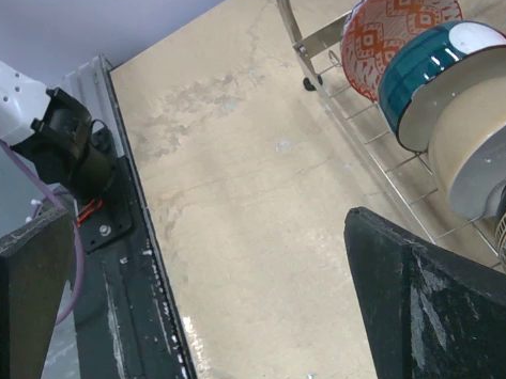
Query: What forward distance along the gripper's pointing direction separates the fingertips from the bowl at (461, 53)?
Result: 18.7 centimetres.
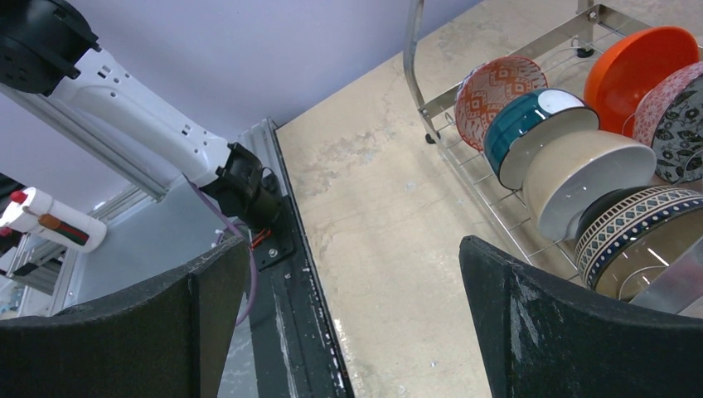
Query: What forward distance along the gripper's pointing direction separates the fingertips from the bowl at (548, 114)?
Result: 19.1 centimetres.
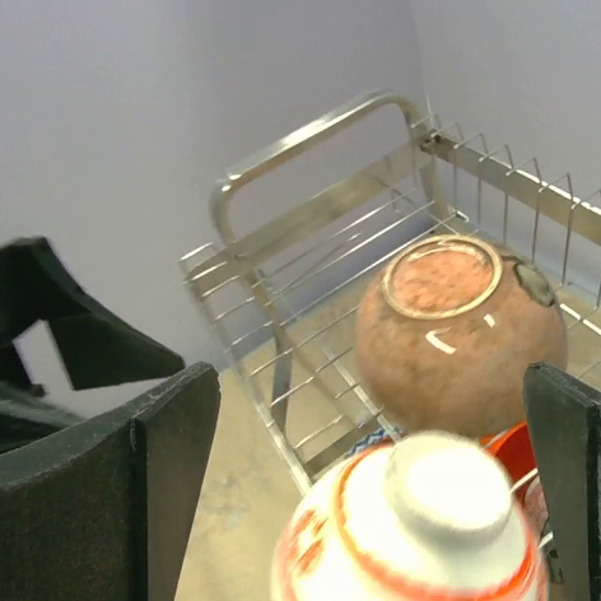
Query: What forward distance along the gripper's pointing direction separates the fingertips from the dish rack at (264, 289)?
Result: 23.3 centimetres.
